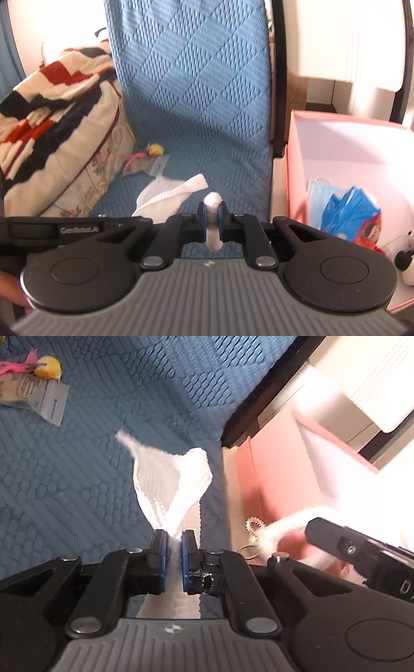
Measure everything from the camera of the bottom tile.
Say how far the white waffle-weave cloth located at <171, 481> is from the point at <58, 423>. Give it in m.
0.206 m
Is the camera more than 0.14 m away from the strip located at <279, 532>? Answer yes or no.
Yes
Estimate depth: the white waffle-weave cloth located at <171, 481>. Give it in m.
0.174 m
